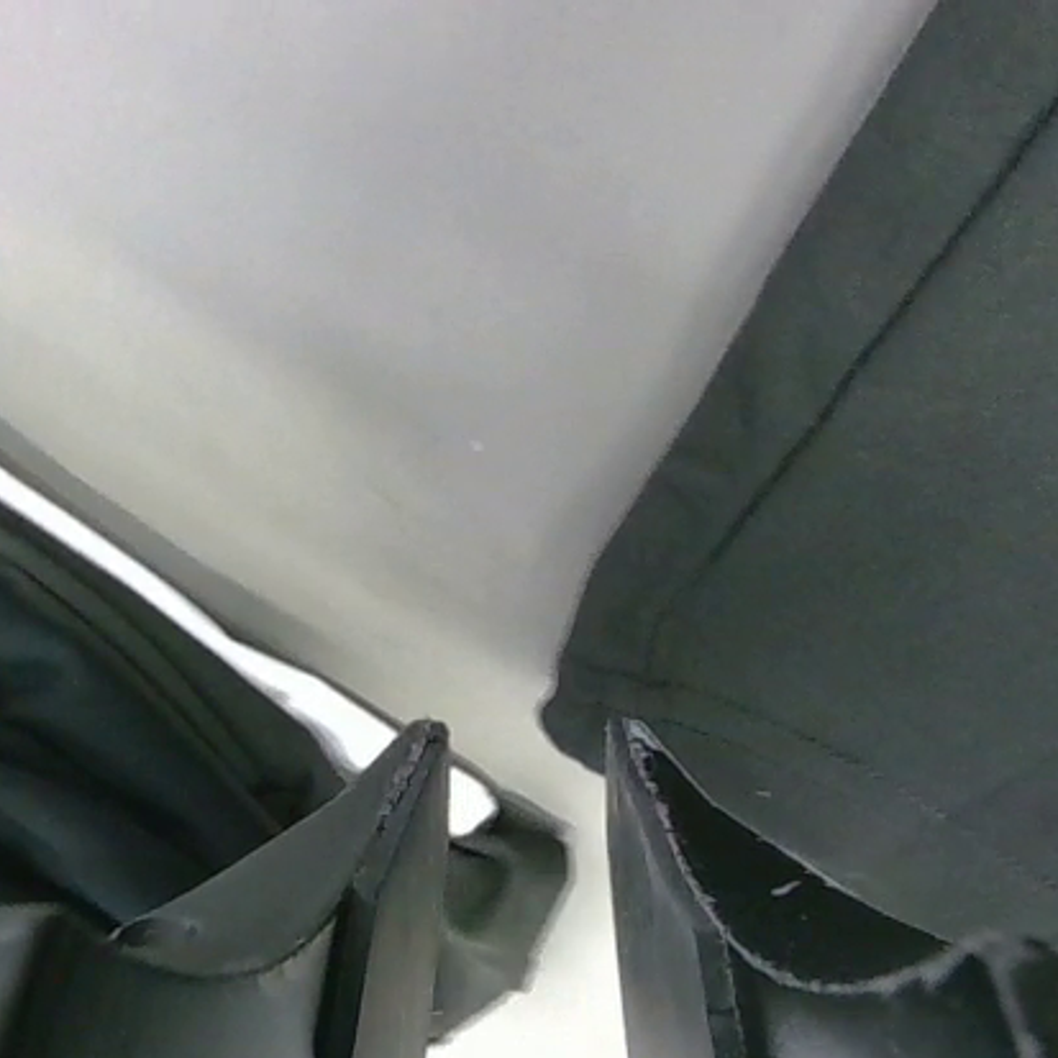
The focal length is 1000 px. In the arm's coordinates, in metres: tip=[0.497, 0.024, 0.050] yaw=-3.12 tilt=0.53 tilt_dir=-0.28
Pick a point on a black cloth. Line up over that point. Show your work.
Black cloth: at (956, 590)
Going straight down, the gripper lands at: (599, 645)
Offset right in the image ≈ 0.049 m
Offset up in the image ≈ 0.029 m
Image right, in the arm's axes = (cos(yaw), sin(yaw)) = (cos(-3.12), sin(-3.12)) = (-1.000, -0.022)
Image up, in the arm's axes = (-sin(yaw), cos(yaw)) = (0.022, -1.000)
Move = offset right × image right + offset up × image up = 0.049 × (-1.000, -0.022) + 0.029 × (0.022, -1.000) = (-0.048, -0.030) m
Goal = tip + move = (0.497, 0.024) + (-0.048, -0.030) = (0.449, -0.006) m
Distance to move = √((-0.048)² + (-0.030)²) = 0.057 m
Lined up before moving (within 0.02 m)? 0.057 ≥ 0.02, so no
